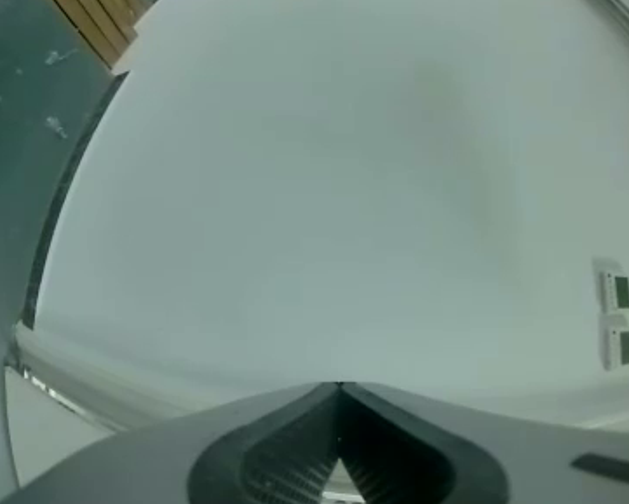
Q1. Please report the distance between the lens and point (467, 403).
A1. 14.8in

Q2. Give me the range from the camera to point (502, 356).
A2. 15.3in

Q3. From where this photo was taken, how far away is point (394, 372)?
A3. 16.4in

